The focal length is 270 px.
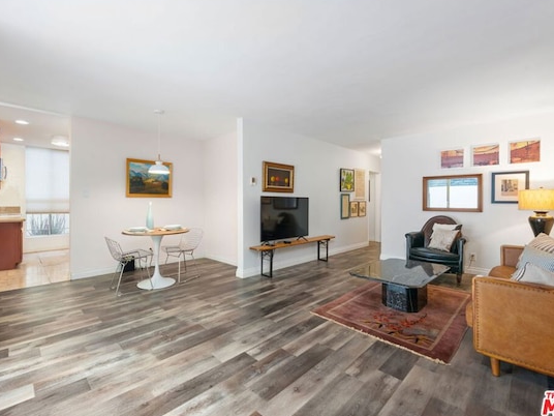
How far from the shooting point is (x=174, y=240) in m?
5.21

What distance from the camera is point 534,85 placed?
3.22 metres

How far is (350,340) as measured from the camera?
243 cm

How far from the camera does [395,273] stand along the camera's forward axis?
10.8ft

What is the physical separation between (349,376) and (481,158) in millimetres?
4523

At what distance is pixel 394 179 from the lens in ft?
18.5

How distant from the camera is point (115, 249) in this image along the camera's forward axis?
357 centimetres

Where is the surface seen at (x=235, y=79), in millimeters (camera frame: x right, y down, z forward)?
(-467, -1410, 2869)

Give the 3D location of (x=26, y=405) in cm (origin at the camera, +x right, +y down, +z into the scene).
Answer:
(-154, 121, 155)

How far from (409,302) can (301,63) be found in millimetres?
2769

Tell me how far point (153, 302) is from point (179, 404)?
1820 mm

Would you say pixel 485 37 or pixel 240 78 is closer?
pixel 485 37

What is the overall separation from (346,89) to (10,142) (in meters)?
7.08

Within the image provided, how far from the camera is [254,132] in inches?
176

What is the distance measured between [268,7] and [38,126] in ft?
16.2

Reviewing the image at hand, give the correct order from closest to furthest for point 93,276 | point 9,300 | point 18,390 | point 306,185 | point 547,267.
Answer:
point 18,390
point 547,267
point 9,300
point 93,276
point 306,185

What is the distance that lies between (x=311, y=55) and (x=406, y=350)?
2.70 meters

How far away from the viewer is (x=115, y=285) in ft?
12.5

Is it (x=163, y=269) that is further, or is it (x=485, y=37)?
(x=163, y=269)

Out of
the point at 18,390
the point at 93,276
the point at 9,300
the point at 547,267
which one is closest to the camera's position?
the point at 18,390

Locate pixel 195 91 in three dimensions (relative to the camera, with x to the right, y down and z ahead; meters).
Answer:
(-1.00, -1.42, 3.16)

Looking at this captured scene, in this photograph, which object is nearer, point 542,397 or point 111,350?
point 542,397

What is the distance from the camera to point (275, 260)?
16.0 feet
